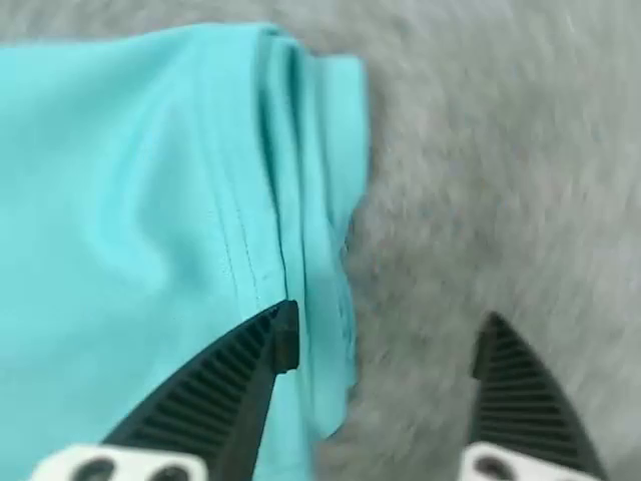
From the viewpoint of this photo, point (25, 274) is 15 centimeters away.
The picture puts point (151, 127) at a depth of 16 centimeters.
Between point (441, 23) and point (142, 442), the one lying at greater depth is point (441, 23).
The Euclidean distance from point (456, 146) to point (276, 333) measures 12 centimeters.
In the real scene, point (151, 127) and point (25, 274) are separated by 6 centimeters, point to point.
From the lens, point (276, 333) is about 12 centimeters away.
